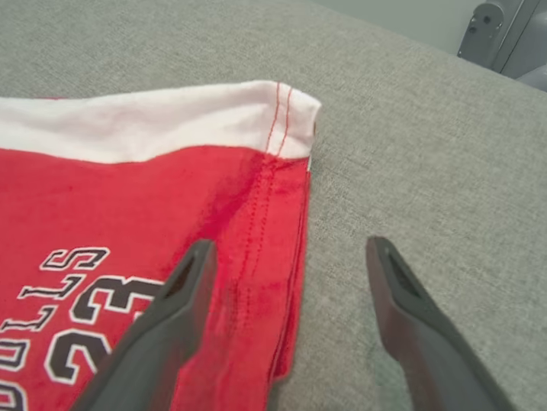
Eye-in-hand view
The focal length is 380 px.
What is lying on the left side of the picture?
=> A red and white garment
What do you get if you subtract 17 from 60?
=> Subtracting 17 from 60 gives 43.
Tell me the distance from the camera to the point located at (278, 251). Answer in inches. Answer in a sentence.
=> Its depth is about 5 in.
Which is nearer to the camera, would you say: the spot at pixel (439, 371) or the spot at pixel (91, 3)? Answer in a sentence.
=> It's the spot at pixel (439, 371).
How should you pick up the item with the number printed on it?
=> Pinch a fold of the soft cloth between your fingers and lift it slowly so it doesn't slip or snag.
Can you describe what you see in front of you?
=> A red piece of clothing with a white band and black-and-white lettering lies on a grey, fabric-like surface. My two dark gripper fingers are open at the bottom of the view, with the left one over the cloth. In the top right there is a pale area with a grey metal-looking part.
